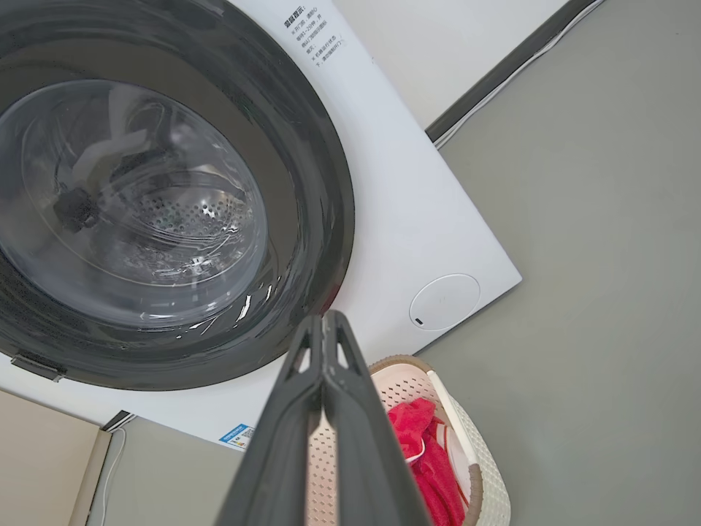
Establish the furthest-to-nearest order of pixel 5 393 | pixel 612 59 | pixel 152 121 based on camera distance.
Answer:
pixel 5 393 → pixel 612 59 → pixel 152 121

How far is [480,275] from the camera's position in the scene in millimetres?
545

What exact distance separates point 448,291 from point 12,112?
56.1cm

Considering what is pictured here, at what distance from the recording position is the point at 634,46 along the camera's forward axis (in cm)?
76.0

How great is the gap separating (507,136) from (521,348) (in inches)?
20.86

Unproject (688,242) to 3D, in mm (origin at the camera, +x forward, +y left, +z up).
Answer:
(479, -427, 26)

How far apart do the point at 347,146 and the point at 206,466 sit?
33.14 inches

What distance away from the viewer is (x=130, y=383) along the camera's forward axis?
1.619 feet

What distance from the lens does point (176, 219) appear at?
0.459 meters

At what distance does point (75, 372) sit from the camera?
0.458 metres

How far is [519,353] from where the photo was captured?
1.762ft

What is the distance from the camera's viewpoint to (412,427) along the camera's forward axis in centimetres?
46.5

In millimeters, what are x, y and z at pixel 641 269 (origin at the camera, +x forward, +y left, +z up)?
(498, -382, -10)

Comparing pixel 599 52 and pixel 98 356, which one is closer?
pixel 98 356

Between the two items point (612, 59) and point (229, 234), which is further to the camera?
point (612, 59)

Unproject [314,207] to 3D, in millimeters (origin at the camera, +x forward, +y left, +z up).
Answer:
(423, 43, 64)

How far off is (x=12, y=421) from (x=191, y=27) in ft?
4.828

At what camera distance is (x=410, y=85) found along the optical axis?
36.06 inches

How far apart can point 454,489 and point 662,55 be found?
0.826 metres

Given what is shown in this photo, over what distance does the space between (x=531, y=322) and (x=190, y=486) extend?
2.825 feet

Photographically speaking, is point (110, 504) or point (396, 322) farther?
point (110, 504)

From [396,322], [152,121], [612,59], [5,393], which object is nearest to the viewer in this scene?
[152,121]

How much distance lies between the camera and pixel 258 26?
0.317m
